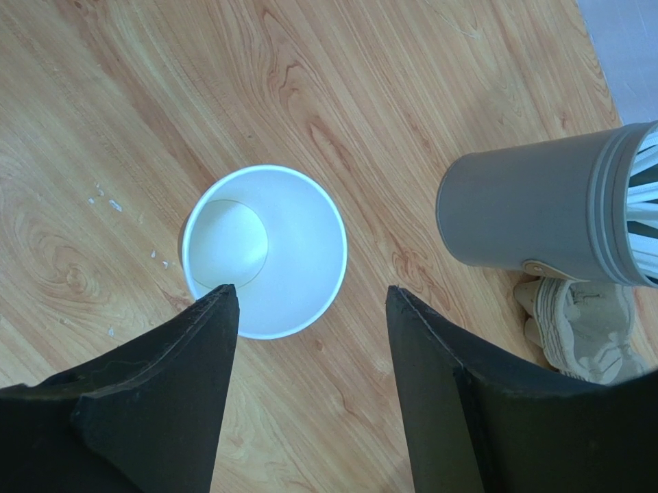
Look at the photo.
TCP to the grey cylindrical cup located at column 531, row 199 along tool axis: 138 millimetres
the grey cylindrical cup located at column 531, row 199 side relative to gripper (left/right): right
